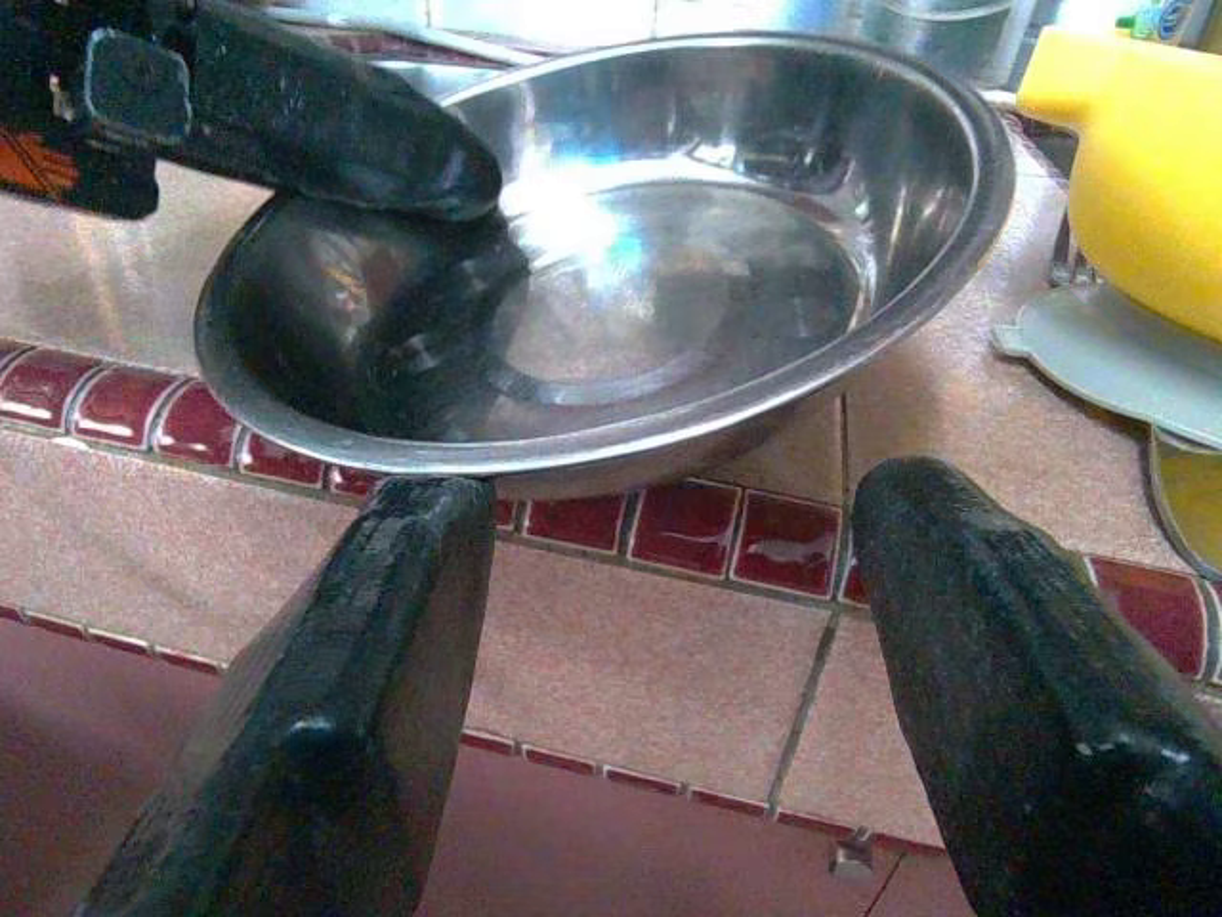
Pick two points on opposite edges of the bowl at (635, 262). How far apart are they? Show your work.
Real size ≈ 13.4 cm
Endpoints: (203, 370), (1013, 168)
Size in pixels = sqrt((1013 - 203)^2 + (370 - 168)^2) = 835 px
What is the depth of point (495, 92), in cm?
20.0
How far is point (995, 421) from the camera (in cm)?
17.0
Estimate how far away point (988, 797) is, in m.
0.065
